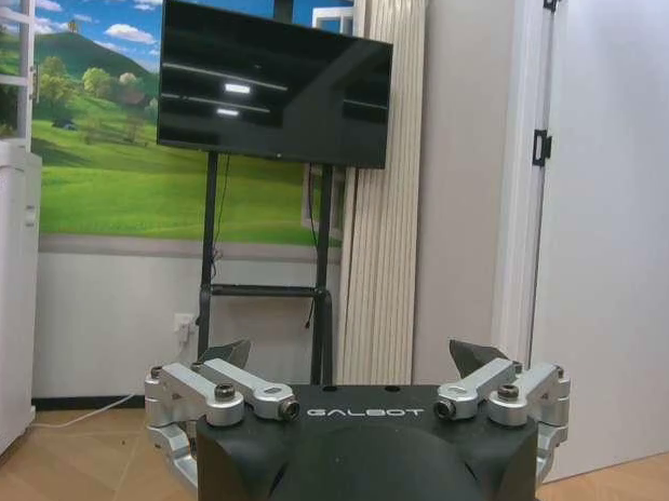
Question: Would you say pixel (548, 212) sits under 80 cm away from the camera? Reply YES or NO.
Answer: NO

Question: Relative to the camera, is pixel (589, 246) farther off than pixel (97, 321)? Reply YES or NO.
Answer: NO

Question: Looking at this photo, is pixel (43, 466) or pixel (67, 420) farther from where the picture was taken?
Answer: Pixel (67, 420)

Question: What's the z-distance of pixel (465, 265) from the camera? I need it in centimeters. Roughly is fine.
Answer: Around 170 cm

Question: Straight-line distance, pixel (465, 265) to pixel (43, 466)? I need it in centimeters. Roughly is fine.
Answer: Around 167 cm

